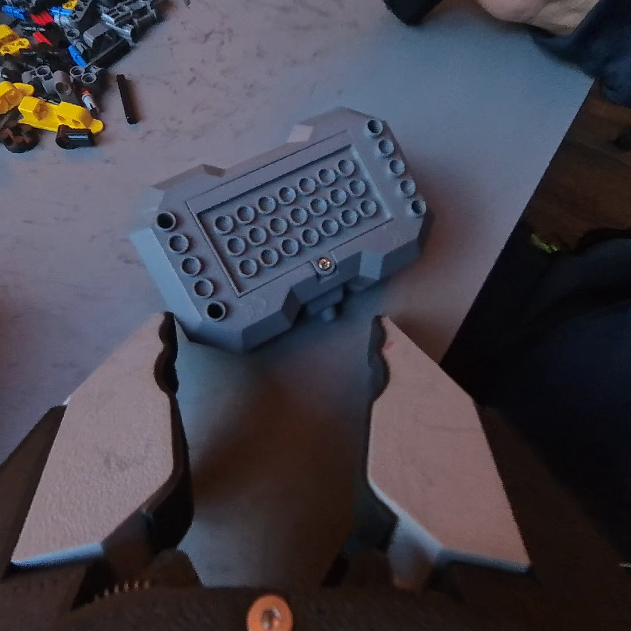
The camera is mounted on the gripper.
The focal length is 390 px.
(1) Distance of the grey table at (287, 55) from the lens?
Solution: Somewhere near 22.7 cm.
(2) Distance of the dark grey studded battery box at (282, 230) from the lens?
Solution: Somewhere near 13.3 cm.
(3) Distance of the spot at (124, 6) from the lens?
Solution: Somewhere near 21.8 cm.
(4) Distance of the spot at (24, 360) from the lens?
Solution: Somewhere near 13.9 cm.
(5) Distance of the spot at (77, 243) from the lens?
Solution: Somewhere near 16.3 cm.
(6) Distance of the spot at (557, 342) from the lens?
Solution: Somewhere near 20.1 cm.
